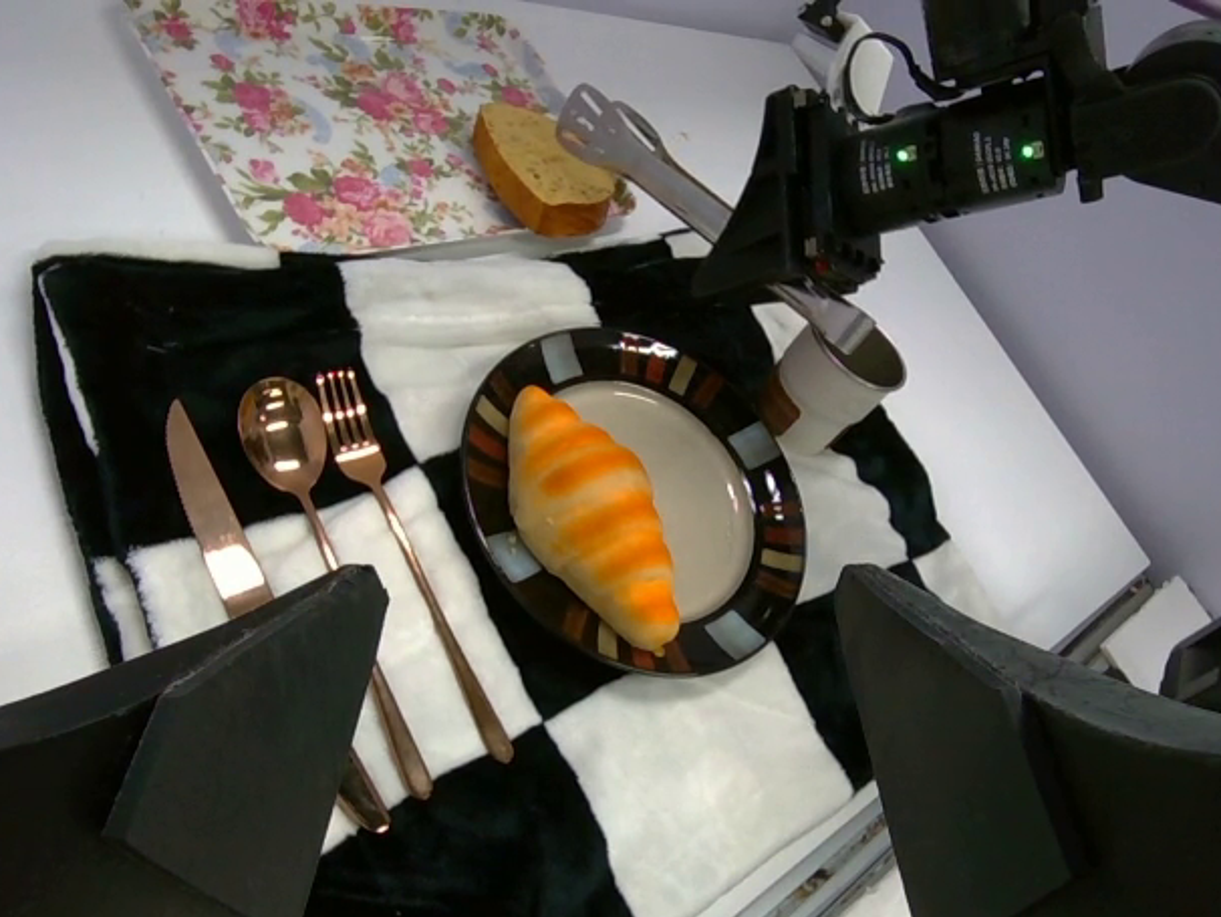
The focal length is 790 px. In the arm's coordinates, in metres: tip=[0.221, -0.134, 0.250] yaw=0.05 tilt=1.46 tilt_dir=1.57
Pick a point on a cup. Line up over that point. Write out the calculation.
Cup: at (833, 381)
Going straight down, the gripper lands at: (363, 800)
Error right in the image ~ 0.234 m
Error up in the image ~ 0.264 m
Image right, in the arm's axes = (cos(yaw), sin(yaw)) = (cos(0.05), sin(0.05)) = (0.999, 0.050)
Image up, in the arm's axes = (-sin(yaw), cos(yaw)) = (-0.050, 0.999)
Move = error right * image right + error up * image up = 0.234 * (0.999, 0.050) + 0.264 * (-0.050, 0.999) = (0.221, 0.275) m
Goal = tip + move = (0.221, -0.134) + (0.221, 0.275) = (0.442, 0.141) m
Length of the move = sqrt(0.221**2 + 0.275**2) = 0.353 m
Lined up before the move (within 0.02 m)? 0.353 >= 0.02, so no
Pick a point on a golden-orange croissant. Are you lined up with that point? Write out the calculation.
Golden-orange croissant: at (587, 506)
Going straight down, the gripper lands at: (363, 800)
Error right in the image ~ 0.076 m
Error up in the image ~ 0.137 m
Image right, in the arm's axes = (cos(yaw), sin(yaw)) = (cos(0.05), sin(0.05)) = (0.999, 0.050)
Image up, in the arm's axes = (-sin(yaw), cos(yaw)) = (-0.050, 0.999)
Move = error right * image right + error up * image up = 0.076 * (0.999, 0.050) + 0.137 * (-0.050, 0.999) = (0.069, 0.141) m
Goal = tip + move = (0.221, -0.134) + (0.069, 0.141) = (0.290, 0.007) m
Length of the move = sqrt(0.069**2 + 0.141**2) = 0.157 m
Lined up (within 0.02 m)? 0.157 >= 0.02, so no
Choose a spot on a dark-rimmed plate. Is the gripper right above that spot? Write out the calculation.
Dark-rimmed plate: at (776, 529)
Going straight down, the gripper lands at: (363, 800)
Error right in the image ~ 0.219 m
Error up in the image ~ 0.179 m
Image right, in the arm's axes = (cos(yaw), sin(yaw)) = (cos(0.05), sin(0.05)) = (0.999, 0.050)
Image up, in the arm's axes = (-sin(yaw), cos(yaw)) = (-0.050, 0.999)
Move = error right * image right + error up * image up = 0.219 * (0.999, 0.050) + 0.179 * (-0.050, 0.999) = (0.210, 0.190) m
Goal = tip + move = (0.221, -0.134) + (0.210, 0.190) = (0.431, 0.056) m
Length of the move = sqrt(0.210**2 + 0.190**2) = 0.283 m
Lined up (within 0.02 m)? 0.283 >= 0.02, so no
